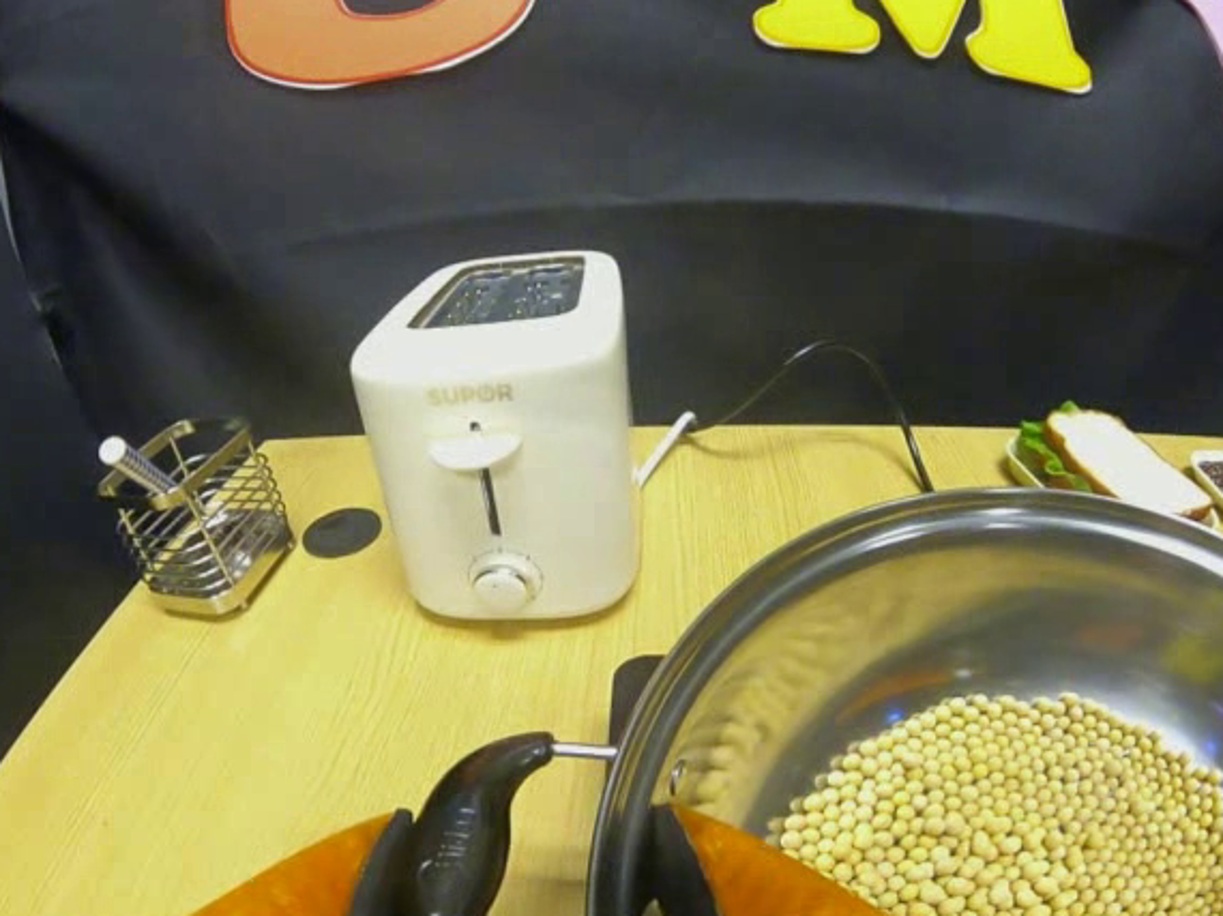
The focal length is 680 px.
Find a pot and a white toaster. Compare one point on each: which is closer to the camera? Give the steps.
Pot: pixel (994, 591), depth ≈ 20.3 cm
White toaster: pixel (488, 365), depth ≈ 25.1 cm
Depths: 20.3 < 25.1
Closer: pot
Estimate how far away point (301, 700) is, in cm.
29.9
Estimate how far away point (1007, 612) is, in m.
0.205
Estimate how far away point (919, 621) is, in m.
0.206
